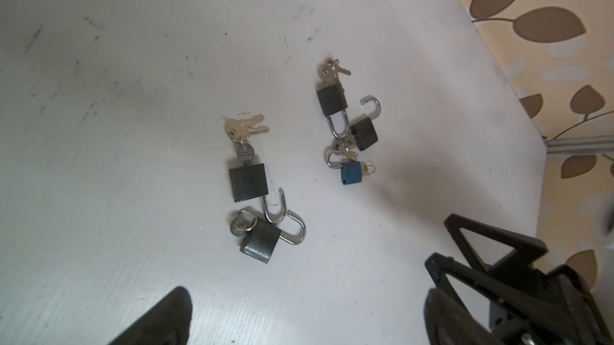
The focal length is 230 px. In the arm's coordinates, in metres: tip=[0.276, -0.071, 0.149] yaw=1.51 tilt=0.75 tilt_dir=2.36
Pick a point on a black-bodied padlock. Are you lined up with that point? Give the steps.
Black-bodied padlock: pixel (247, 177)
Going straight down, the gripper lands at: (225, 239)
Error right in the image: about 0.014 m
Error up in the image: about 0.052 m
Image right, in the arm's axes = (cos(yaw), sin(yaw)) = (cos(1.51), sin(1.51)) = (0.061, 0.998)
Image up, in the arm's axes = (-sin(yaw), cos(yaw)) = (-0.998, 0.061)
Move = error right * image right + error up * image up = 0.014 * (0.061, 0.998) + 0.052 * (-0.998, 0.061) = (-0.051, 0.017) m
Goal = tip + move = (0.276, -0.071) + (-0.051, 0.017) = (0.225, -0.054) m
Distance to move = sqrt((-0.051)^2 + 0.017^2) = 0.054 m
Lined up (within 0.02 m)? 0.054 >= 0.02, so no
